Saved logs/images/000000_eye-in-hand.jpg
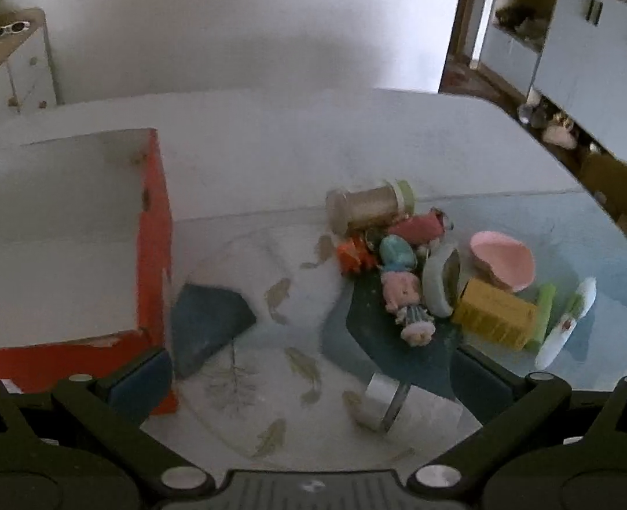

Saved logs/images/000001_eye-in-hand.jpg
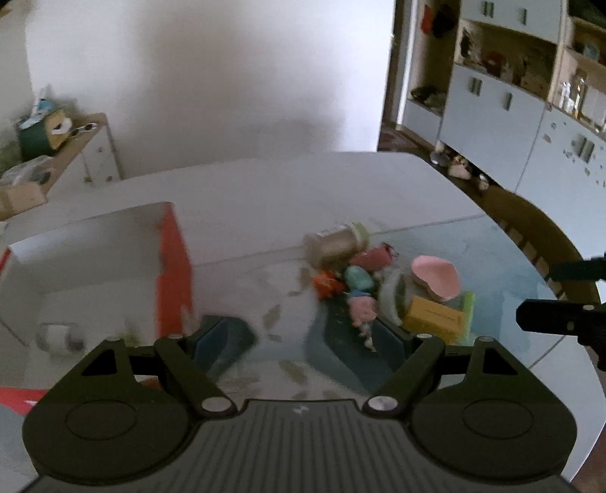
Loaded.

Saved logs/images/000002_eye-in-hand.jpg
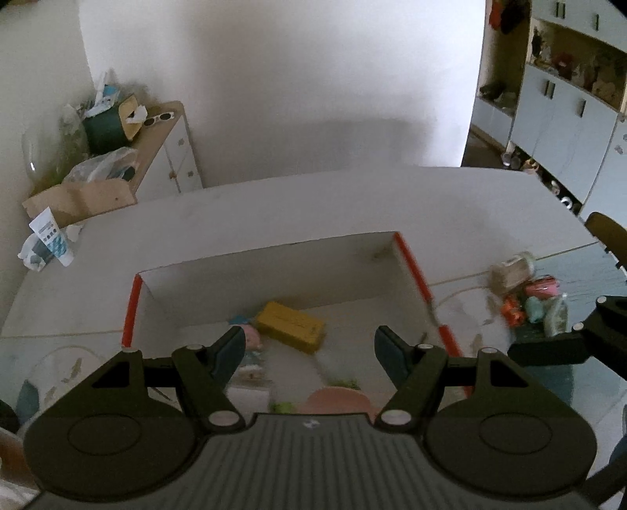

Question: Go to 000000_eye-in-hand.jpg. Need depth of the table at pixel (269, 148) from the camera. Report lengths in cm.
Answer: roughly 52.4 cm

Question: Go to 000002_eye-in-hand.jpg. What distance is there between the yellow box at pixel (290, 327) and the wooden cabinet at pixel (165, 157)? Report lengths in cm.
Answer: roughly 70.0 cm

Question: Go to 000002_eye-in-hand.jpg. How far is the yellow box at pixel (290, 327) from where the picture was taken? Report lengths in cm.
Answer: roughly 30.5 cm

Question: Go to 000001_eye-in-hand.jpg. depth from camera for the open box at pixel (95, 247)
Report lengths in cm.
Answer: roughly 29.7 cm

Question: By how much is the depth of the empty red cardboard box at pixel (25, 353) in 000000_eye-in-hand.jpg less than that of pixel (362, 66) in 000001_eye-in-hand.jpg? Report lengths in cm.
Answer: 87.3 cm

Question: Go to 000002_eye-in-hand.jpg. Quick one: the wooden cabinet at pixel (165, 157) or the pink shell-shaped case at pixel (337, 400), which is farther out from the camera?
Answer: the wooden cabinet

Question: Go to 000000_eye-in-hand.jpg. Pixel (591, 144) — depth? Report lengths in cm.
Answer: roughly 201.2 cm

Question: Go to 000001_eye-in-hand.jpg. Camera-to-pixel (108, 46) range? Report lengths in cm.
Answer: roughly 68.6 cm

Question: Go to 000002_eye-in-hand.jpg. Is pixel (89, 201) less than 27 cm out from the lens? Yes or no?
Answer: no

